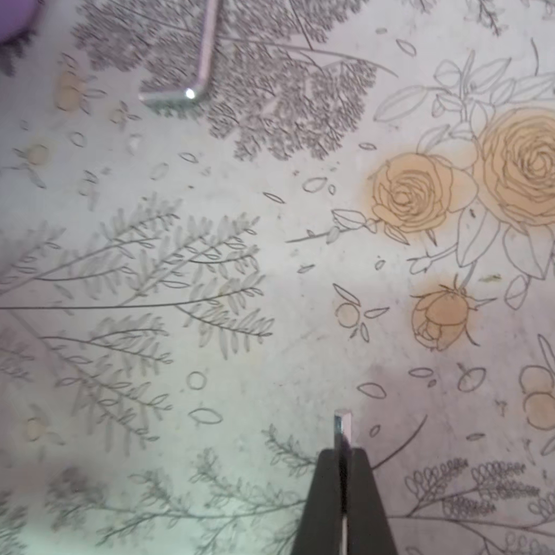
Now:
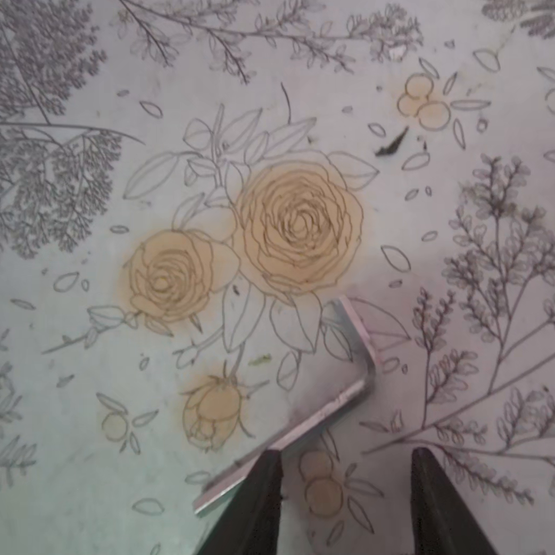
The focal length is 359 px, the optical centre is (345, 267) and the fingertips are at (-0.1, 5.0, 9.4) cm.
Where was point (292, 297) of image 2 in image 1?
[526, 227]
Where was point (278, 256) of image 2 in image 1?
[515, 189]
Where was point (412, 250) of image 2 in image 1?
out of view
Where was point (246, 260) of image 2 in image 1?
[484, 188]
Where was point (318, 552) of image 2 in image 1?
[532, 460]
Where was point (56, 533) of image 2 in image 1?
[284, 399]
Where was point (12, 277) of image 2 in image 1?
[266, 173]
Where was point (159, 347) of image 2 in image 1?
[395, 253]
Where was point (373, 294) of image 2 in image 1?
out of view
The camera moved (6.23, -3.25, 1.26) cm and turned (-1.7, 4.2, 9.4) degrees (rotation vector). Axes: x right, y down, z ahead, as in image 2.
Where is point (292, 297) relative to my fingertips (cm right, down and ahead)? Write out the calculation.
Match in image 1: (526, 227)
Lens distortion: small
Without the rotation = (526, 227) rotated by (1.7, -4.2, -9.4) degrees = (486, 192)
Parallax in x = 486 - 292 = 194 px
Pixels from centre = 486 - 345 = 141 px
Depth = (focal length · move right - pixels from centre · move ahead) / parallax = (359 · 6.23 - 141 · 1.26) / 194 = (2236.57 - 177.66) / 194 = 2058.91 / 194 = 10.6 cm
Right of the camera = (x - centre x) · depth / focal length = (292 - 345) · 10.6 / 359 = -1.6 cm
Down from the camera = (y - centre y) · depth / focal length = (297 - 267) · 10.6 / 359 = 0.9 cm
Offset = (right, down, depth) - fingertips = (-1.6, 0.9, 10.6) - (-0.1, 5.0, 9.4) = (-1.5, -4.1, 1.2) cm
Between the fingers? no
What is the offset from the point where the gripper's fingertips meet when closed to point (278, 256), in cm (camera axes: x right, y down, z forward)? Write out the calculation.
Match in image 1: (515, 189)
Lens distortion: small
Without the rotation = (515, 189) rotated by (1.7, -4.2, -9.4) degrees = (470, 156)
Parallax in x = 470 - 278 = 192 px
Pixels from centre = 470 - 345 = 125 px
Depth = (focal length · move right - pixels from centre · move ahead) / parallax = (359 · 6.23 - 125 · 1.26) / 192 = (2236.57 - 157.5) / 192 = 2079.07 / 192 = 10.8 cm
Right of the camera = (x - centre x) · depth / focal length = (278 - 345) · 10.8 / 359 = -2.0 cm
Down from the camera = (y - centre y) · depth / focal length = (256 - 267) · 10.8 / 359 = -0.3 cm
Offset = (right, down, depth) - fingertips = (-2.0, -0.3, 10.8) - (-0.1, 5.0, 9.4) = (-1.9, -5.3, 1.4) cm
Between the fingers? no
